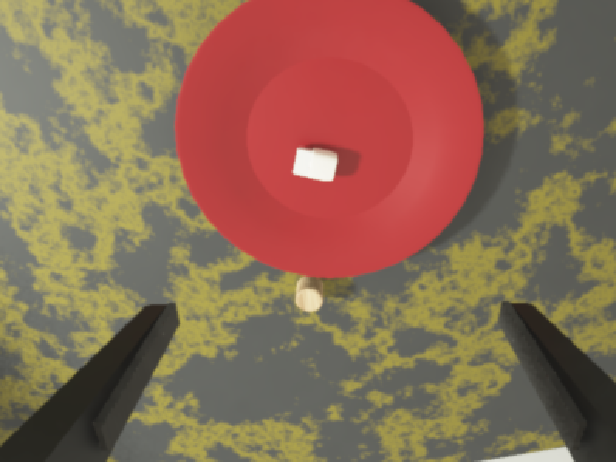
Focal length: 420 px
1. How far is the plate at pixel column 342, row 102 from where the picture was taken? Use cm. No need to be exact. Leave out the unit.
31
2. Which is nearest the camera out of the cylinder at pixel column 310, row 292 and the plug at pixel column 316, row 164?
plug
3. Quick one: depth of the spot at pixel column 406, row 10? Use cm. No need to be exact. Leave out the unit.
26
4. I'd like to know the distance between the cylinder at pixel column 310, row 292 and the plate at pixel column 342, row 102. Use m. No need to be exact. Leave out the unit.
0.16
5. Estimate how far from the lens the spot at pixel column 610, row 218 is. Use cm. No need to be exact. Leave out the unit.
34
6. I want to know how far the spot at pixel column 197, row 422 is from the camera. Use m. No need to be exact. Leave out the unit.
0.50
